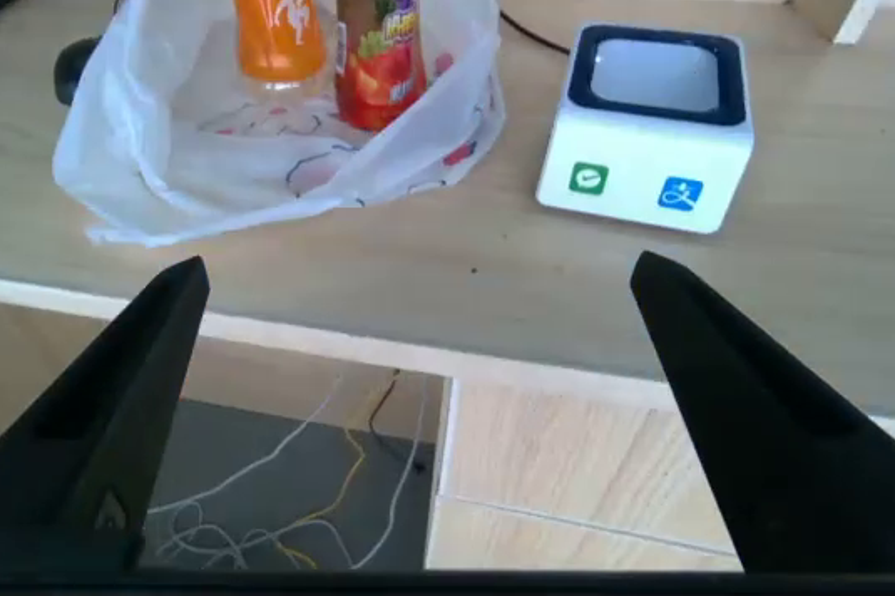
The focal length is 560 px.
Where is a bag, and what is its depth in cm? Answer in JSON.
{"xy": [186, 128], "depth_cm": 37.8}
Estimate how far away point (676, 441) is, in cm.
28.3
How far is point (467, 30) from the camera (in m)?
0.414
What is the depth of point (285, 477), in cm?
122.0
